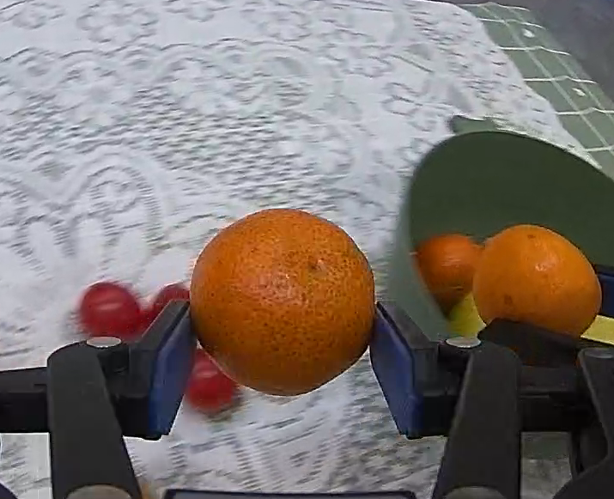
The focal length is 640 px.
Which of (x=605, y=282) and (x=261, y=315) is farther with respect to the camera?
(x=605, y=282)

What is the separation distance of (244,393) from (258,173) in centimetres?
15.1

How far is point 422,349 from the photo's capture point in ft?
0.39

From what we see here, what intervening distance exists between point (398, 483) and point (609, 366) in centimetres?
22.5

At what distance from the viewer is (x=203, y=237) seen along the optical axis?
1.176ft

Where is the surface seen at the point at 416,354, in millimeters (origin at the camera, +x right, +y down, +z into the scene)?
(20, 20, 117)

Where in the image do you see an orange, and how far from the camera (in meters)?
(282, 299), 0.136 meters

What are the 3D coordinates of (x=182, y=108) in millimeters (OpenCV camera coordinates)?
(-84, -94, 417)

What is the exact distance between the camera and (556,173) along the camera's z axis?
14.94 inches

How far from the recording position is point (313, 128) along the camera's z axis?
1.457ft

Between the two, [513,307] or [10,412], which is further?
[513,307]

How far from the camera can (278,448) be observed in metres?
0.29

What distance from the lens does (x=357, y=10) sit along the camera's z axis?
1.877ft

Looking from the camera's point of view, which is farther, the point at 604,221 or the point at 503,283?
the point at 604,221

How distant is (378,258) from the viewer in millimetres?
385

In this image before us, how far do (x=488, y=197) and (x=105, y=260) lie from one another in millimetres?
231

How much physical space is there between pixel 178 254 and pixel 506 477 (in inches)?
11.53

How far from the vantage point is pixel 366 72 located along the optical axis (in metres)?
0.51
